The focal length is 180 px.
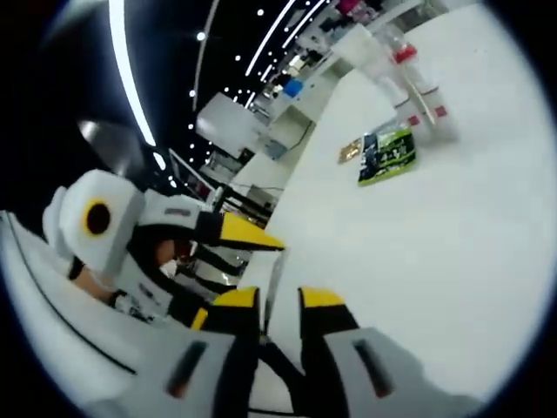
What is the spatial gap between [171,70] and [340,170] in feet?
11.26

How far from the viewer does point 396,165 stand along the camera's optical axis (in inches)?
9.04

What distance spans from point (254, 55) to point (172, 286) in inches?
227.21

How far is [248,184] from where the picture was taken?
6.580 ft

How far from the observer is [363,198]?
0.882 feet

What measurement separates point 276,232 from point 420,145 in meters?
0.40

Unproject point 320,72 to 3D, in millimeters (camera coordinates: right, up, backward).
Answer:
(593, 1964, -2085)

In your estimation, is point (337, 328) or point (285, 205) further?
point (285, 205)

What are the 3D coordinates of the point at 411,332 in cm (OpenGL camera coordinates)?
(12.1, -11.5, -10.5)

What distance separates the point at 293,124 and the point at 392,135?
11.858ft

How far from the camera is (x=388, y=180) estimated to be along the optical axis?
236 mm

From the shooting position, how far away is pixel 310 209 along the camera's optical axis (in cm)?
39.9

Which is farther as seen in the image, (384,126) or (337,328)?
(384,126)

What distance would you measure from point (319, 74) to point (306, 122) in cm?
154.4

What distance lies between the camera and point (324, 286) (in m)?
0.24

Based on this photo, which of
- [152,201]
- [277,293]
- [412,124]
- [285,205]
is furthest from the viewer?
[285,205]

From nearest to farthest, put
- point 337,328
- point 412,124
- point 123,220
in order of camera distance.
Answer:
point 337,328
point 123,220
point 412,124

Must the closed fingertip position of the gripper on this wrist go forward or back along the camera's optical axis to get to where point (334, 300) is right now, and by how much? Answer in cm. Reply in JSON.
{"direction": "back", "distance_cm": 3.3}

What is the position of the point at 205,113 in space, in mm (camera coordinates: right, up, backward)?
(-1897, 2396, -3954)

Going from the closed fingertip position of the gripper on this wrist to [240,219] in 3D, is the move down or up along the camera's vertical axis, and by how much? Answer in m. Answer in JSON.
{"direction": "up", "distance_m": 0.046}

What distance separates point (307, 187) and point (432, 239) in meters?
0.36

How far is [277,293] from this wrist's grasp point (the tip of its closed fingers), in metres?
0.23

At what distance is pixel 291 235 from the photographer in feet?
1.35

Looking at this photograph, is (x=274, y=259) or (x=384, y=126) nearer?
(x=384, y=126)

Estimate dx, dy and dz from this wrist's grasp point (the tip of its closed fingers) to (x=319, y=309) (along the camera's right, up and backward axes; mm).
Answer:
(11, -2, 39)

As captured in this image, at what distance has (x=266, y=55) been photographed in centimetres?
411.5

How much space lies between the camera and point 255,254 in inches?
20.91
